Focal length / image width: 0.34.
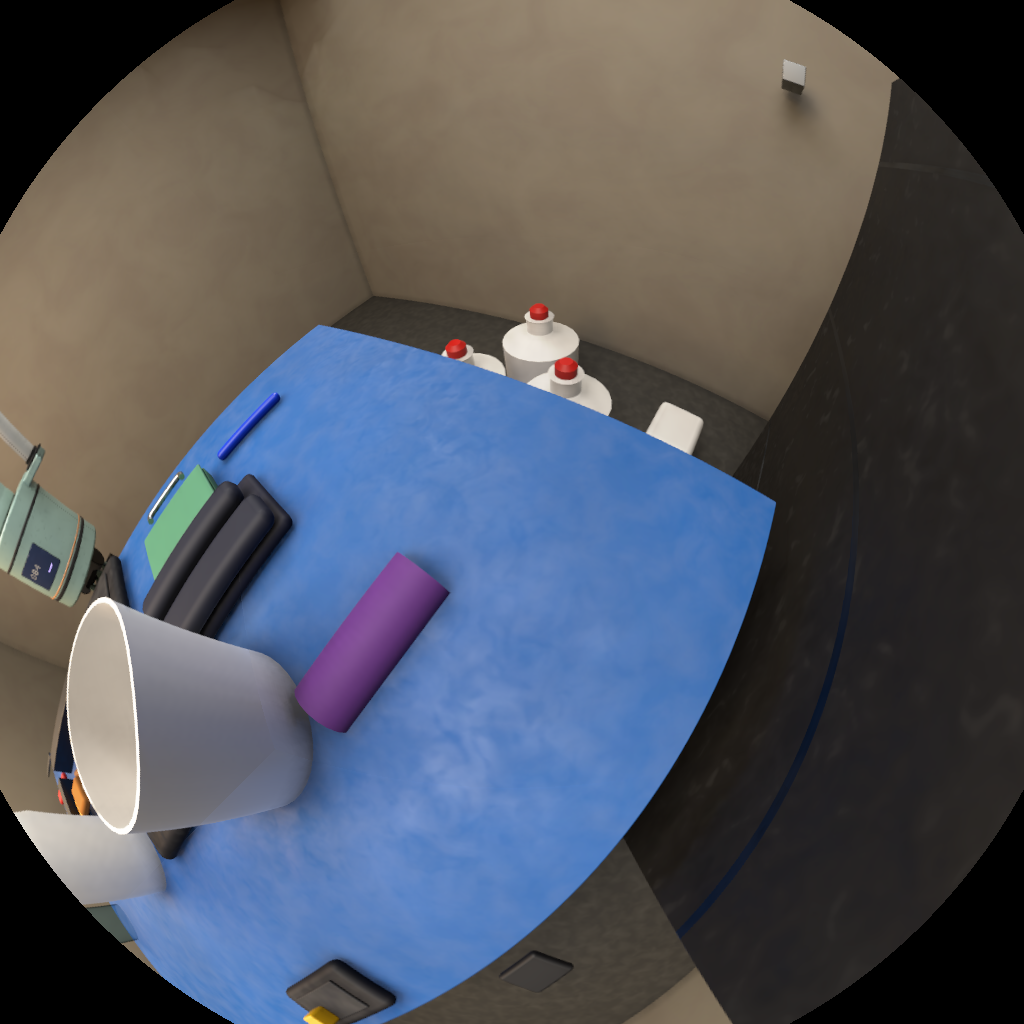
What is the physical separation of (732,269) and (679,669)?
1363 millimetres

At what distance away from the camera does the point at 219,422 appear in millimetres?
530

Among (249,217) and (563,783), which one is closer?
(563,783)

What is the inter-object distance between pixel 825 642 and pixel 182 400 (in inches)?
103.93

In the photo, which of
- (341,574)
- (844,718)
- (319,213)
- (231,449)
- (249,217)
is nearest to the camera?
(844,718)

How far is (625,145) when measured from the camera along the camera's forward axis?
0.69 meters

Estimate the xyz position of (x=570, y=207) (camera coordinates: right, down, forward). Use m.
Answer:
(0.238, -1.237, 1.034)

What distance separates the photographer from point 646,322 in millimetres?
1320

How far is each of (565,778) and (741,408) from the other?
164.6cm

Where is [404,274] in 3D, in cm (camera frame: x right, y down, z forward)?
(-70.5, -155.8, 186.3)

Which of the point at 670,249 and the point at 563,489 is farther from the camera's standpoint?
the point at 670,249

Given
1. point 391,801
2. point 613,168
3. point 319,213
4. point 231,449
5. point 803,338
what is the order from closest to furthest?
1. point 391,801
2. point 231,449
3. point 613,168
4. point 803,338
5. point 319,213

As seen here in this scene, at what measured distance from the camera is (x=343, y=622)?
297 mm

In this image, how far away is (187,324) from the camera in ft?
3.83

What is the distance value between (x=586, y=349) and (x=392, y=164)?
4.969 ft

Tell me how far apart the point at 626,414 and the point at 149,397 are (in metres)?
2.56

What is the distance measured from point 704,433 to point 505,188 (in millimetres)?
1382

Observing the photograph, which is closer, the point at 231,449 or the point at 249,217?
the point at 231,449

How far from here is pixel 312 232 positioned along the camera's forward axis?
4.898 ft

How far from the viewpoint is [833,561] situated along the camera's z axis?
24.0 centimetres

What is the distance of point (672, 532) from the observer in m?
0.33

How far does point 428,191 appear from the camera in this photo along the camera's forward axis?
4.037 feet

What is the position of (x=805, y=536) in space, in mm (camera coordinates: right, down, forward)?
(361, 30, 326)
